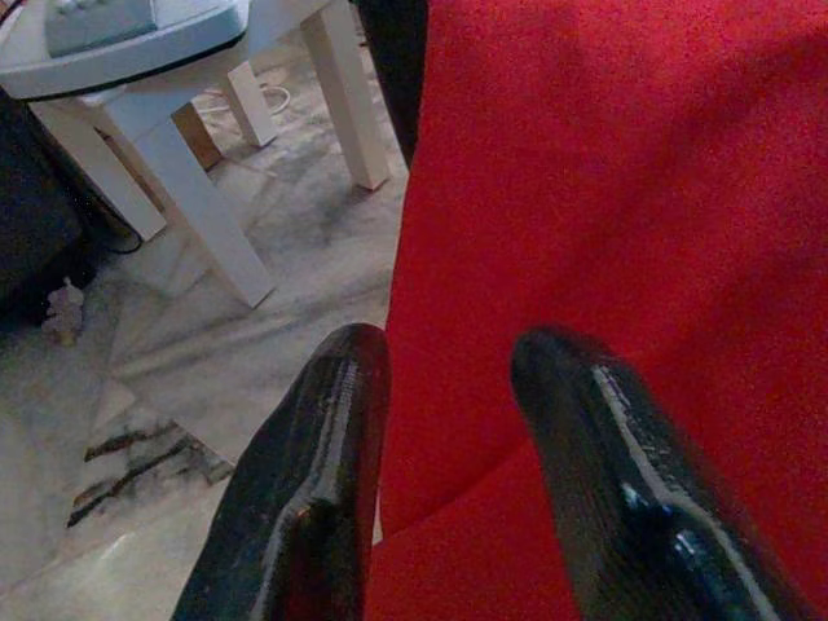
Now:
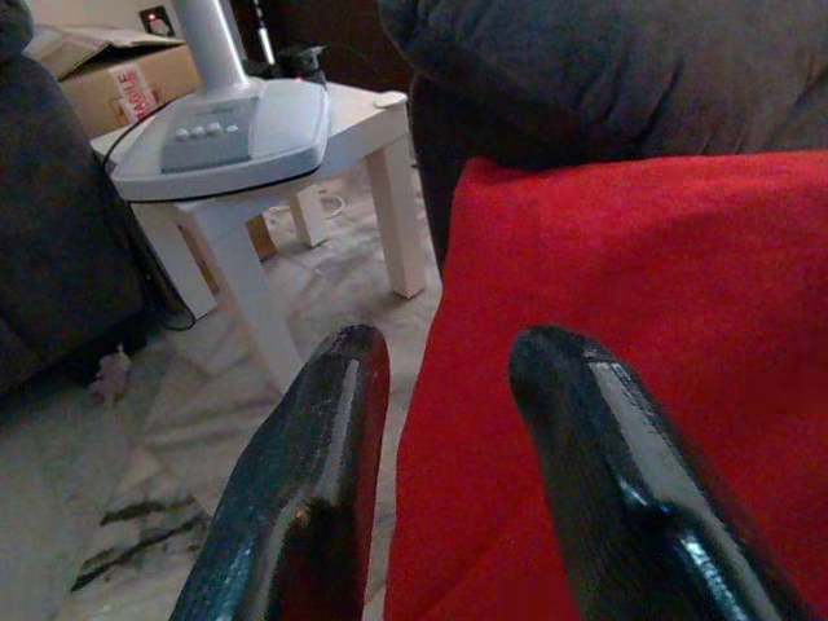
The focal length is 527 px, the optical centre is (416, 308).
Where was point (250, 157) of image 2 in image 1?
[155, 26]
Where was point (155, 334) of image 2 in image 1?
[103, 261]
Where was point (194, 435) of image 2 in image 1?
[165, 360]
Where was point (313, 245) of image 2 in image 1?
[262, 145]
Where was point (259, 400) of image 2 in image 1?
[228, 317]
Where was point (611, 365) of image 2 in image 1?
on the gripper
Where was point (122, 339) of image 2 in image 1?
[67, 271]
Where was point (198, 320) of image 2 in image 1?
[148, 241]
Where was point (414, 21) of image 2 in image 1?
out of view
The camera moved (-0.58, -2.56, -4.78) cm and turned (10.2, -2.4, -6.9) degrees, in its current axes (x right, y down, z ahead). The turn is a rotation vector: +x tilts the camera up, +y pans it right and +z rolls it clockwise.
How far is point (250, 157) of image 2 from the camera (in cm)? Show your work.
In image 1: (155, 26)
Lens distortion: small
Without the rotation = (155, 26) rotated by (-10.2, 2.4, 6.9) degrees = (227, 116)
Disparity in y = 116 − 157 = -41 px
Pixels from centre = 116 − 308 = -192 px
Depth = (focal length × move down − pixels from centre × move ahead) ÷ disparity = (527 × (-2.56) − (-192) × (-4.78)) ÷ (-41) = (-1349.12 − 917.76) ÷ (-41) = -2266.88 ÷ (-41) = 55.3 cm
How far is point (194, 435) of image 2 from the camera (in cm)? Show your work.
In image 1: (165, 360)
Lens distortion: small
Without the rotation = (165, 360) rotated by (-10.2, 2.4, 6.9) degrees = (175, 425)
Disparity in x = 175 − 194 = -19 px
Pixels from centre = 175 − 416 = -241 px
Depth = (focal length × move right − pixels from centre × move ahead) ÷ disparity = (527 × (-0.58) − (-241) × (-4.78)) ÷ (-19) = (-305.66 − 1151.98) ÷ (-19) = -1457.64 ÷ (-19) = 76.7 cm
